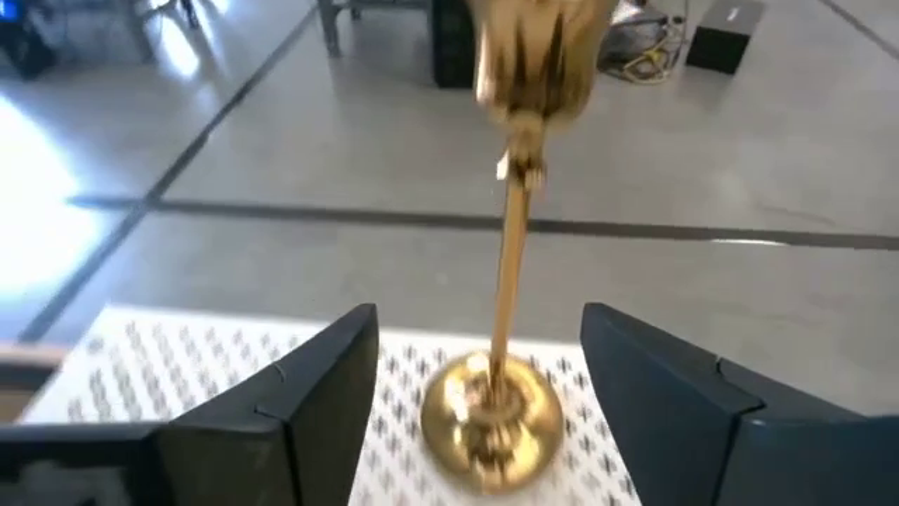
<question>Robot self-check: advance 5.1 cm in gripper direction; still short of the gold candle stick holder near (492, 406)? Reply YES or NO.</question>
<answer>YES.</answer>
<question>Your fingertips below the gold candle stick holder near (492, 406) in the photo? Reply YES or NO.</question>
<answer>NO.</answer>
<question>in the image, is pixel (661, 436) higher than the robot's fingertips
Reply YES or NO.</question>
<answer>NO.</answer>
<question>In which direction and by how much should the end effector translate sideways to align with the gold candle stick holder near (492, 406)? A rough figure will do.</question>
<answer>Something like 1 cm to the right.</answer>
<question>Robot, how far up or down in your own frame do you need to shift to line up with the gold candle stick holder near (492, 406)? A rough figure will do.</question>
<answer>Moving 8 cm down aligns it.</answer>
